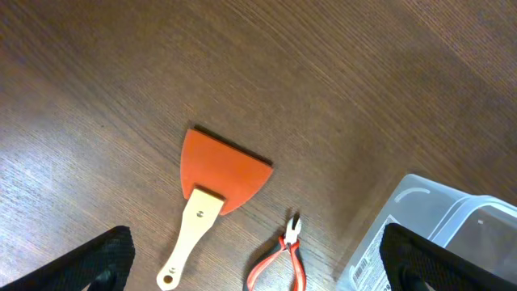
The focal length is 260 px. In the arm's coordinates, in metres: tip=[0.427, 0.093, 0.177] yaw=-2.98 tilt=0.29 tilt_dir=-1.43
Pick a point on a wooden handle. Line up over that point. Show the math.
Wooden handle: pixel (203, 206)
Going straight down, the gripper lands at: (257, 148)
Error right in the picture ≈ -0.055 m
Error up in the picture ≈ -0.060 m
Picture right, in the arm's axes = (cos(yaw), sin(yaw)) = (cos(-2.98), sin(-2.98)) = (-0.987, -0.161)
Picture up, in the arm's axes = (-sin(yaw), cos(yaw)) = (0.161, -0.987)
Move = error right × picture right + error up × picture up = -0.055 × (-0.987, -0.161) + (-0.060) × (0.161, -0.987) = (0.045, 0.068) m
Target = tip + move = (0.427, 0.093) + (0.045, 0.068) = (0.472, 0.161) m
Distance to move = √(0.045² + 0.068²) = 0.082 m
Lined up already (within 0.02 m)? 0.082 ≥ 0.02, so no
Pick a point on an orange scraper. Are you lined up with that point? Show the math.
Orange scraper: pixel (224, 175)
Going straight down, the gripper lands at: (257, 148)
Error right in the picture ≈ -0.034 m
Error up in the picture ≈ -0.027 m
Picture right, in the arm's axes = (cos(yaw), sin(yaw)) = (cos(-2.98), sin(-2.98)) = (-0.987, -0.161)
Picture up, in the arm's axes = (-sin(yaw), cos(yaw)) = (0.161, -0.987)
Move = error right × picture right + error up × picture up = -0.034 × (-0.987, -0.161) + (-0.027) × (0.161, -0.987) = (0.029, 0.032) m
Target = tip + move = (0.427, 0.093) + (0.029, 0.032) = (0.456, 0.125) m
Distance to move = √(0.029² + 0.032²) = 0.043 m
Lined up (within 0.02 m)? 0.043 ≥ 0.02, so no
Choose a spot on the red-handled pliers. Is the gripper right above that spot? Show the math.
Red-handled pliers: pixel (287, 243)
Going straight down, the gripper lands at: (257, 148)
Error right in the picture ≈ 0.035 m
Error up in the picture ≈ -0.108 m
Picture right, in the arm's axes = (cos(yaw), sin(yaw)) = (cos(-2.98), sin(-2.98)) = (-0.987, -0.161)
Picture up, in the arm's axes = (-sin(yaw), cos(yaw)) = (0.161, -0.987)
Move = error right × picture right + error up × picture up = 0.035 × (-0.987, -0.161) + (-0.108) × (0.161, -0.987) = (-0.052, 0.101) m
Target = tip + move = (0.427, 0.093) + (-0.052, 0.101) = (0.375, 0.194) m
Distance to move = √((-0.052)² + 0.101²) = 0.114 m
Lined up (within 0.02 m)? 0.114 ≥ 0.02, so no
